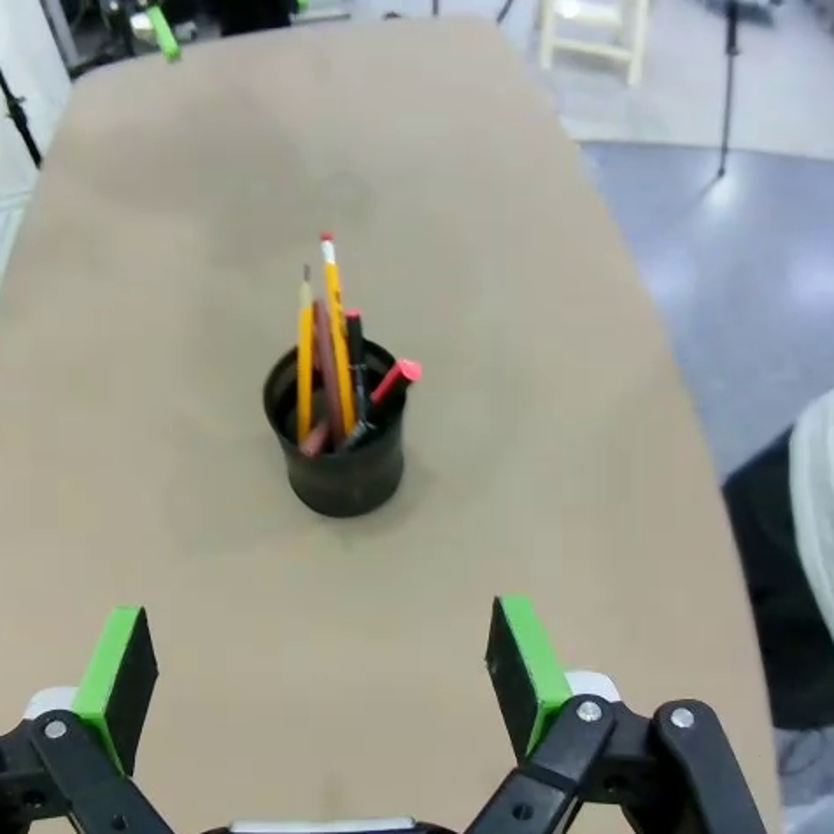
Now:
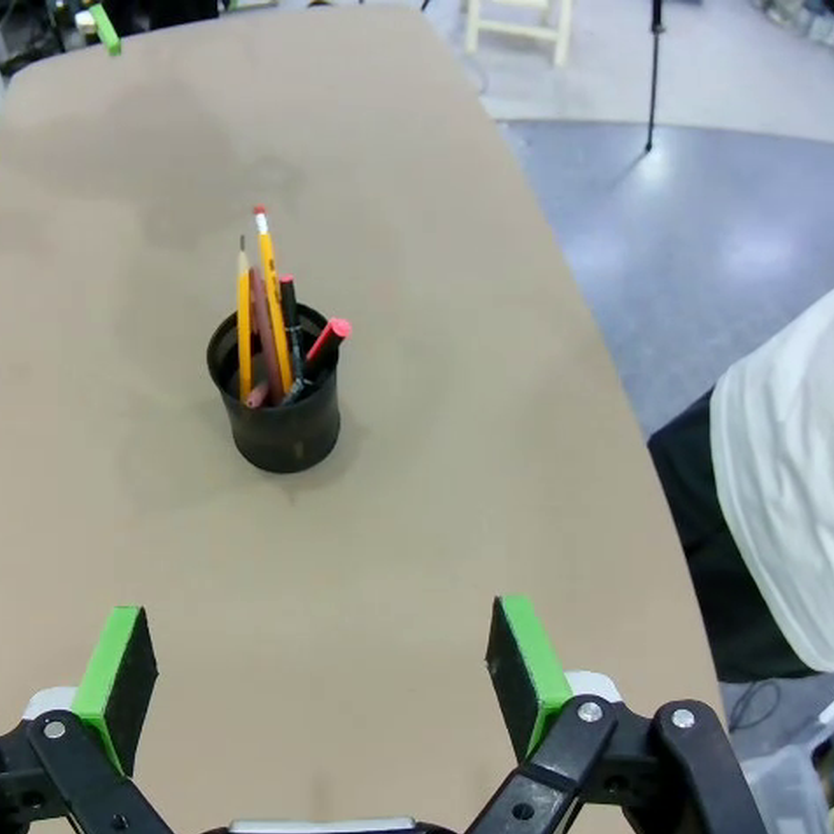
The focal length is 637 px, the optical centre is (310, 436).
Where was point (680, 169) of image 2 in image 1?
[752, 195]
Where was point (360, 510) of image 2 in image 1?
[420, 562]
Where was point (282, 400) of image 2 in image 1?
[343, 443]
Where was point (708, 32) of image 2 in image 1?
[781, 55]
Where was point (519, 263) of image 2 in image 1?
[599, 298]
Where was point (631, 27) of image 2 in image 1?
[705, 48]
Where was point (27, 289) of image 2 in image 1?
[79, 305]
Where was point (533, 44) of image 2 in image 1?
[607, 64]
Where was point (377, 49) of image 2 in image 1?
[451, 64]
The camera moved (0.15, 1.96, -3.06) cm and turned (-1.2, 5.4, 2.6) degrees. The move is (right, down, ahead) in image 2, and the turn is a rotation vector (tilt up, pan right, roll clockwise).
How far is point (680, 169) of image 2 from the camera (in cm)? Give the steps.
Same point in image 1: (752, 195)
Lens distortion: too large to triangulate
Depth by eye ≈ 196.0 cm
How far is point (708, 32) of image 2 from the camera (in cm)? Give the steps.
Same point in image 1: (781, 55)
Lens distortion: too large to triangulate
Depth by eye ≈ 252.1 cm
